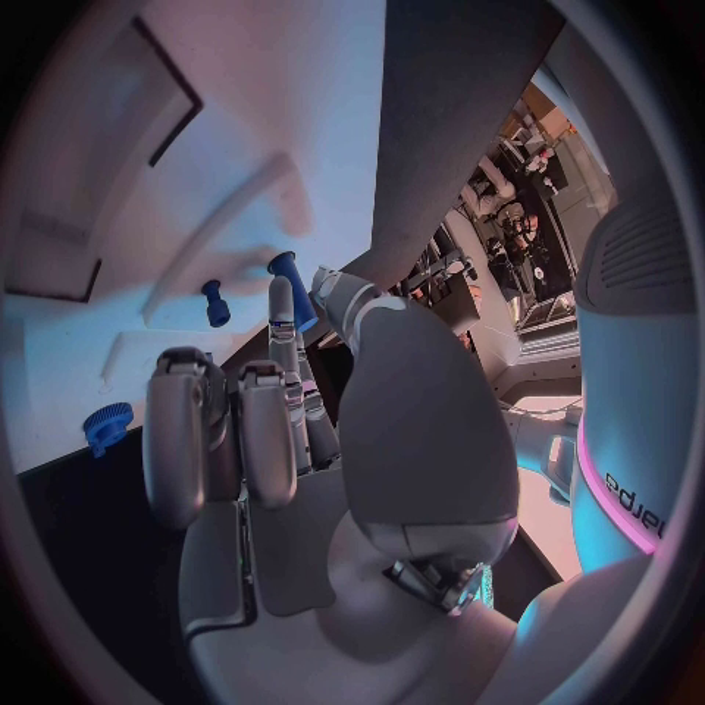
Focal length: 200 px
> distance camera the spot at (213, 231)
Around 7.2 centimetres
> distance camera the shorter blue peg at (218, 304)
Around 9.6 centimetres
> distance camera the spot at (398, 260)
Around 36.1 centimetres
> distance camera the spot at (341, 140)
Around 7.5 centimetres
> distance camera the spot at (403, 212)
Around 19.3 centimetres
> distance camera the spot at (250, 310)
Around 16.3 centimetres
